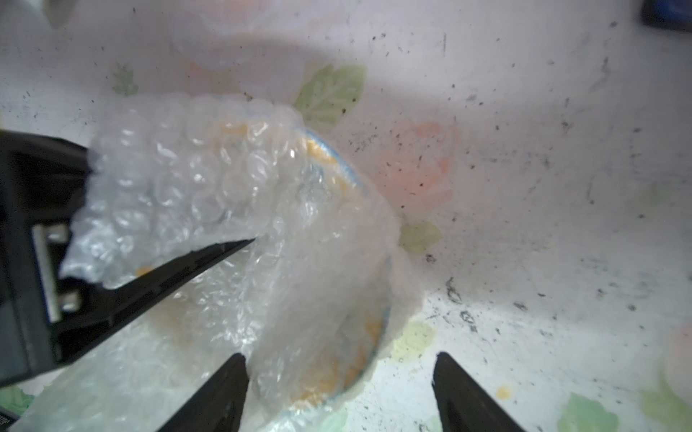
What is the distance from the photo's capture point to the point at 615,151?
4.38 inches

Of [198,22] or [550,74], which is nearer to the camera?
[550,74]

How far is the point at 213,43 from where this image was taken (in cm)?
14.7

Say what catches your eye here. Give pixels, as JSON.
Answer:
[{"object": "bowl", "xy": [368, 321]}]

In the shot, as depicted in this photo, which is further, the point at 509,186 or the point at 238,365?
the point at 509,186

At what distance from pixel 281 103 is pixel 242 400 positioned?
0.138 m

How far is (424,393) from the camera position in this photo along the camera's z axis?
0.147 m

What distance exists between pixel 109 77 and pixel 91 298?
159 millimetres

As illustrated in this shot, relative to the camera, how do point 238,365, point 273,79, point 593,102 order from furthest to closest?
1. point 273,79
2. point 593,102
3. point 238,365

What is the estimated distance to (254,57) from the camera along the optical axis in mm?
143

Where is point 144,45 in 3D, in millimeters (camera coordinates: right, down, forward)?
(-127, -108, 157)

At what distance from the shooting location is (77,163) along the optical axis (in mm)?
78

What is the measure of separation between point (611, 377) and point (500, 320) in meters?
0.058

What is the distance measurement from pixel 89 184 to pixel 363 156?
0.114m

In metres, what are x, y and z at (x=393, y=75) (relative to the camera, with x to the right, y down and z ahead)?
(0.028, -0.073, 0.128)

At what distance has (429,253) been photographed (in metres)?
0.135

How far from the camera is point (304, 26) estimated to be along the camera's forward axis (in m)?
0.135

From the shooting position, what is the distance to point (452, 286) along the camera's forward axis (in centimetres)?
13.4
